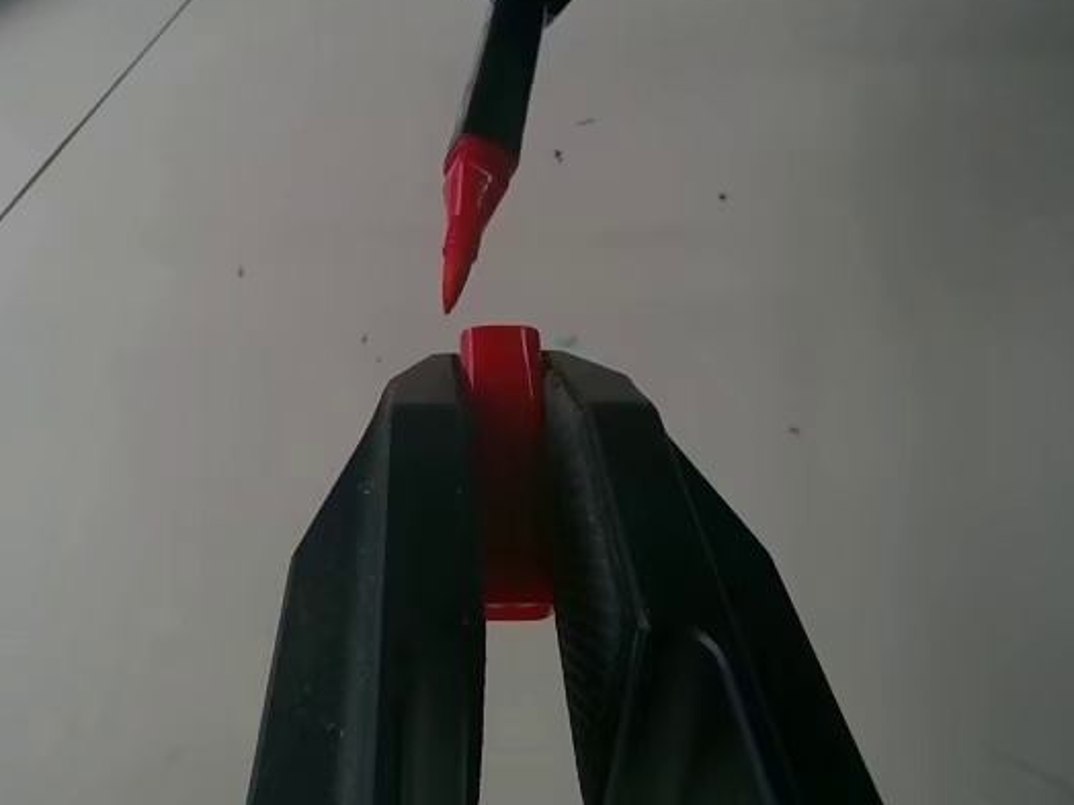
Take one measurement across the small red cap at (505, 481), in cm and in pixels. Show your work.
Actual size ≈ 3.3 cm
Edge pixels: (499, 327), (512, 619)
Size in pixels = √((512 − 499)² + (619 − 327)²) = 292 px
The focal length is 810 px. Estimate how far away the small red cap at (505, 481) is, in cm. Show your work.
Depth = focal length × actual size / size in pixels = 810 × 3.3 / 292 = 9.2 cm
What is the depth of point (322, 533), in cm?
7.0
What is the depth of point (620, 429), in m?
0.075
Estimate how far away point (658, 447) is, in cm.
7.3
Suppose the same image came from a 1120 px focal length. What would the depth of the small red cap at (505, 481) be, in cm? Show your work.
Depth = focal length × actual size / size in pixels = 1120 × 3.3 / 292 = 12.7 cm
